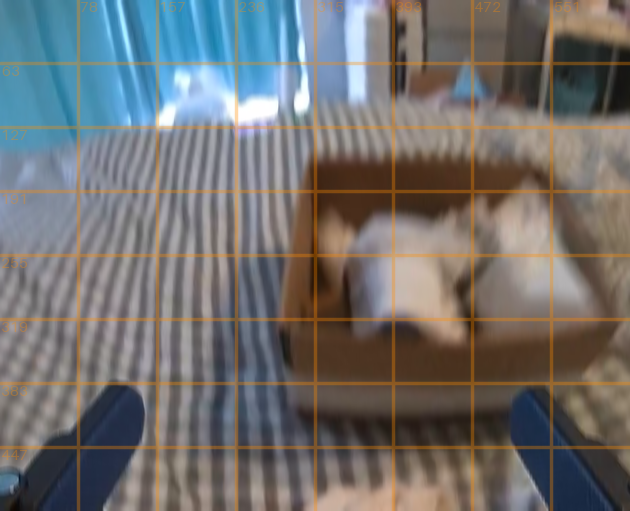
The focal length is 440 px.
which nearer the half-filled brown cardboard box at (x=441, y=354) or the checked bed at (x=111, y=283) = half-filled brown cardboard box
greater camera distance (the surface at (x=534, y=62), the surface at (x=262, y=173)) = surface at (x=534, y=62)
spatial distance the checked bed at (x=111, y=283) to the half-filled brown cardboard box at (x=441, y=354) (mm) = 309
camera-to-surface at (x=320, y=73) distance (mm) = 2181
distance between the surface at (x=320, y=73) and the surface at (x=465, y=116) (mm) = 1756
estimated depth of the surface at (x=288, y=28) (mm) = 2071
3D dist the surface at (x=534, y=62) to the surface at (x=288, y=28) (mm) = 1258
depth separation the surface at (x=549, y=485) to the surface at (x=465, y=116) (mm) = 523
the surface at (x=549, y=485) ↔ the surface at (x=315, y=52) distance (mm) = 2300
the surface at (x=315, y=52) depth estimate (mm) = 2103
